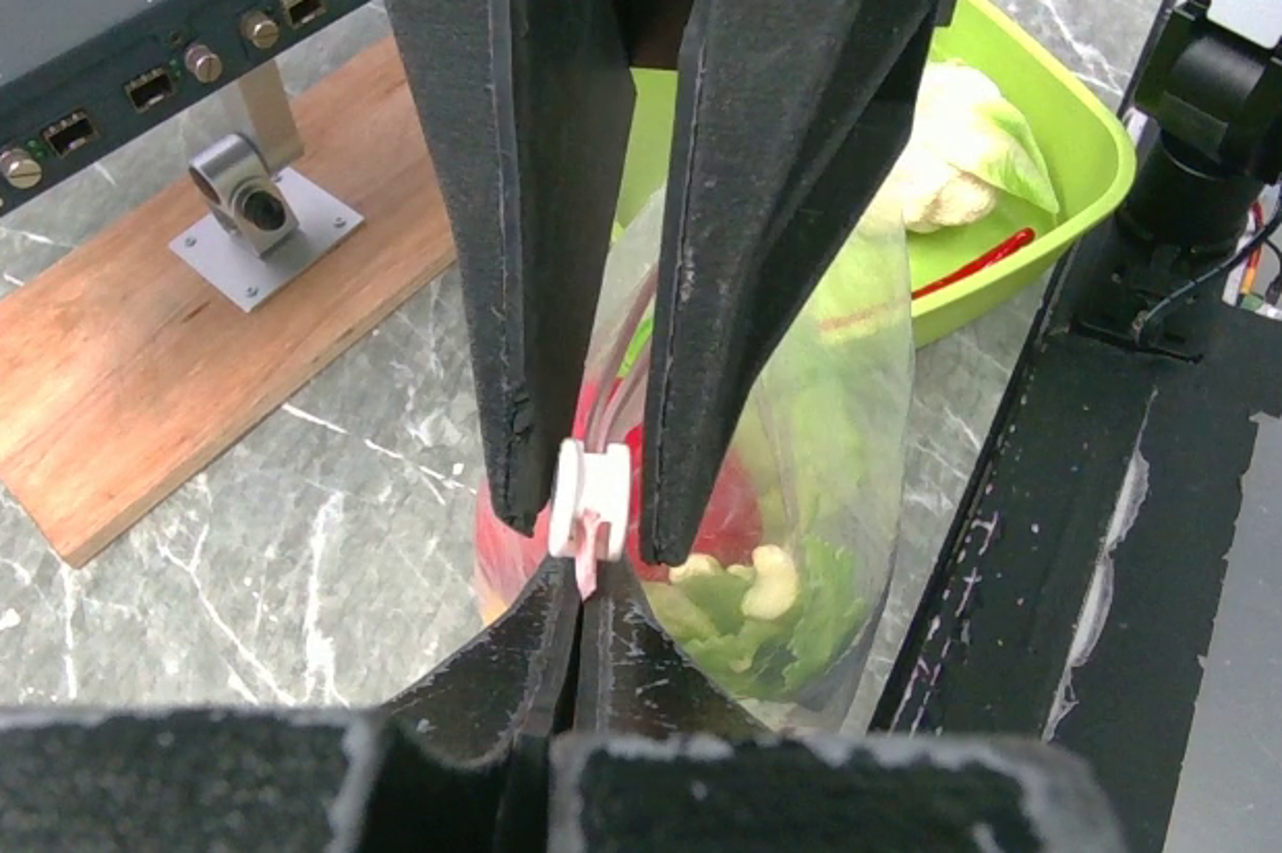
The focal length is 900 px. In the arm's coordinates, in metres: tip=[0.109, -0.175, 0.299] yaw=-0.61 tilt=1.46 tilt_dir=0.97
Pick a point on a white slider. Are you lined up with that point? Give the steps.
White slider: pixel (591, 493)
Spot straight below the gripper: (595, 561)
Gap right in the image ≈ 0.004 m
Gap up in the image ≈ -0.006 m (measured parallel to the ground, though from here the point appears above the landing spot)
Image right, in the arm's axes = (cos(yaw), sin(yaw)) = (cos(-0.61), sin(-0.61)) = (0.820, -0.573)
Image up, in the arm's axes = (-sin(yaw), cos(yaw)) = (0.573, 0.820)
Move = gap right × image right + gap up × image up = 0.004 × (0.820, -0.573) + (-0.006) × (0.573, 0.820) = (0.000, -0.007) m
Goal = tip + move = (0.109, -0.175) + (0.000, -0.007) = (0.109, -0.182) m
Length of the move = √(0.000² + (-0.007)²) = 0.007 m
Lined up (within 0.02 m)? 0.007 < 0.02, so yes
